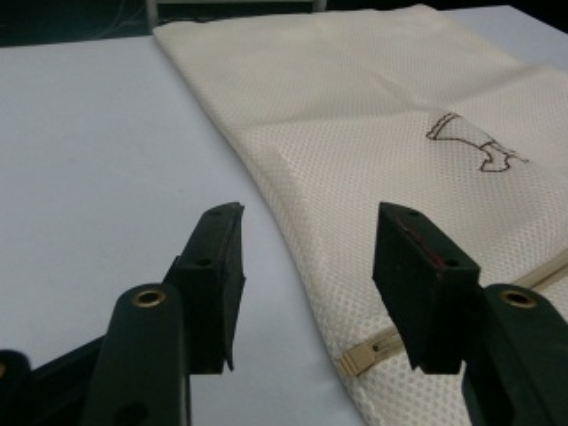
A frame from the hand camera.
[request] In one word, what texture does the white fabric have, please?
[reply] Mesh
[request] distance camera the surface at (x=50, y=332)
Answer in inches. Tell me briefly.
[reply] Roughly 7.2 inches from the viewpoint.
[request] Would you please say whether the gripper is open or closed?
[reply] It is open.
[request] Tell me the distance from the viewpoint to the surface at (x=213, y=291). Answer in inches. Tell me briefly.
[reply] Roughly 2.9 inches from the viewpoint.
[request] Range to the bag at (x=446, y=178) (inches)? Answer in a sentence.
[reply] I'd say 11.5 inches.
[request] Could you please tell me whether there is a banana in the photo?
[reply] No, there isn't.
